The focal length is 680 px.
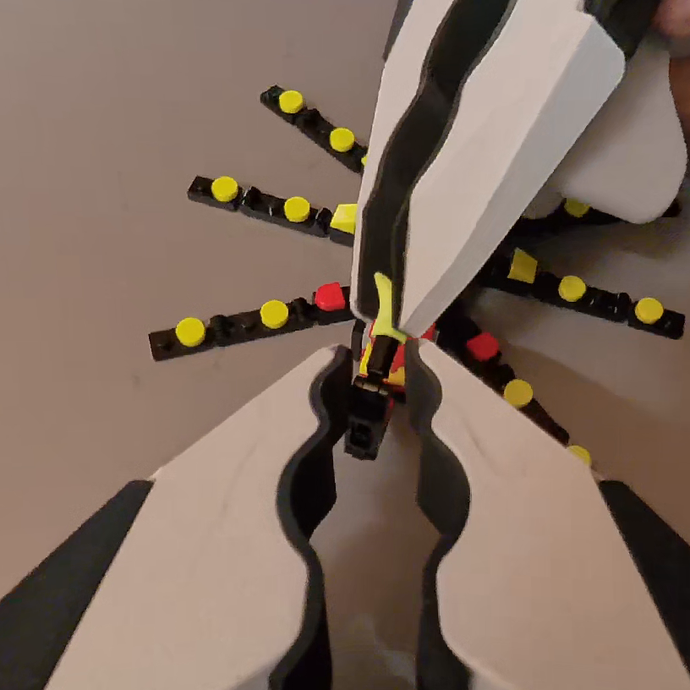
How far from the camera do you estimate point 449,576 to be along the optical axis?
0.255ft

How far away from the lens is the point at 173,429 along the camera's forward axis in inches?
7.45

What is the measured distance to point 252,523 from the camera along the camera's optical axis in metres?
0.087

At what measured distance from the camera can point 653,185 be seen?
156 millimetres

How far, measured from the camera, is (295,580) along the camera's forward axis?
7.8 cm

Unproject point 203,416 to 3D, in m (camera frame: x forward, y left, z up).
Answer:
(0.191, 0.039, -0.021)

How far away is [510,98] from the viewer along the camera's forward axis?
0.130 metres

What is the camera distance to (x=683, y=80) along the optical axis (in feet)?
0.586

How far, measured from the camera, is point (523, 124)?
128 millimetres

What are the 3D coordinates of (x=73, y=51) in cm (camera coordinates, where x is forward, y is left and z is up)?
(26.4, 9.6, 10.3)

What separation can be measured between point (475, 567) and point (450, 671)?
0.57 inches

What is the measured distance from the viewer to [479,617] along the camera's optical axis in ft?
0.237

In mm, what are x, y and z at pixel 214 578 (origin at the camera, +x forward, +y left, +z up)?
(79, 15, -28)

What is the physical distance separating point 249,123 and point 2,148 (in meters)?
0.081
